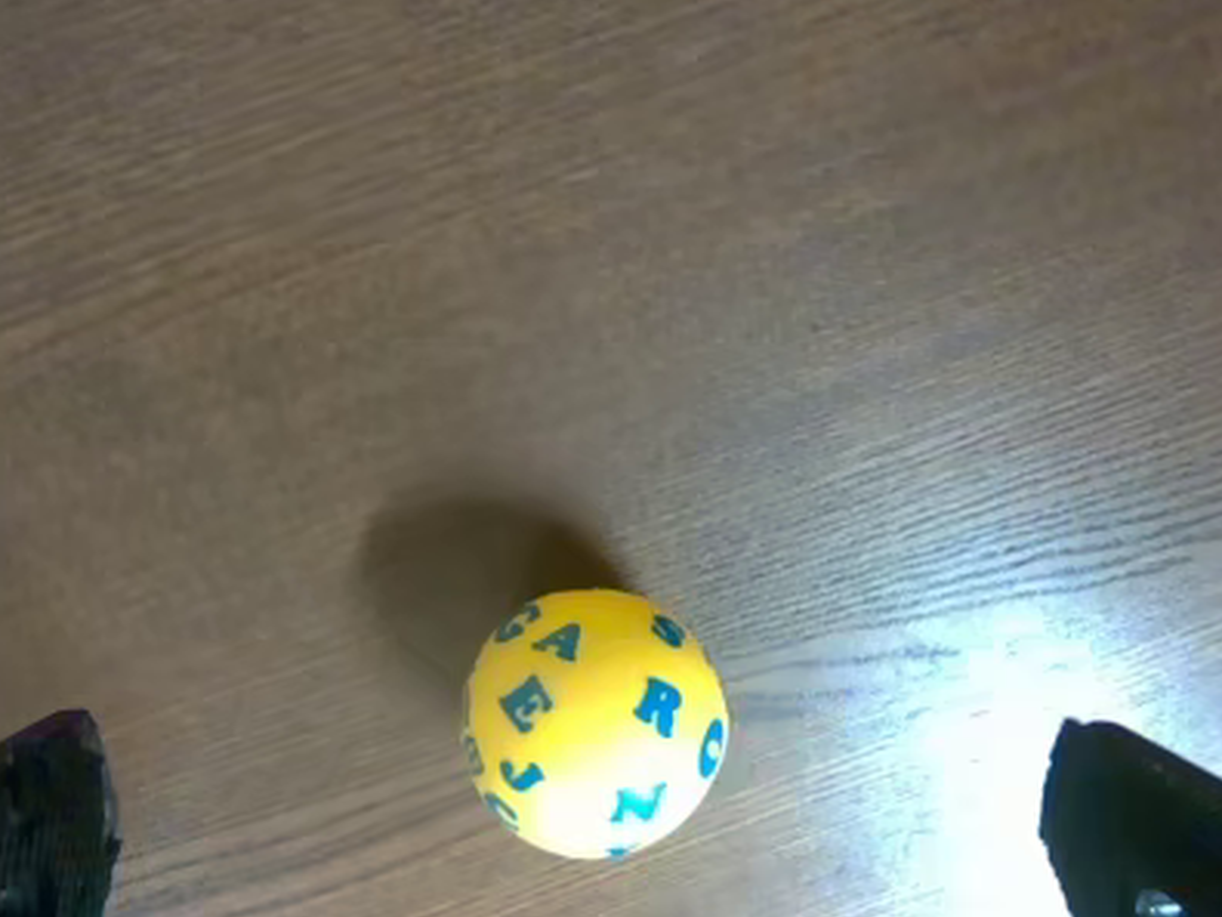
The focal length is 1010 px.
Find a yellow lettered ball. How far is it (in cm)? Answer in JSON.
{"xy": [594, 711], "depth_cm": 22.8}
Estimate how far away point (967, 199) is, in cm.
27.9
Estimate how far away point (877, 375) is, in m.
0.284
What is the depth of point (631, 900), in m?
0.303
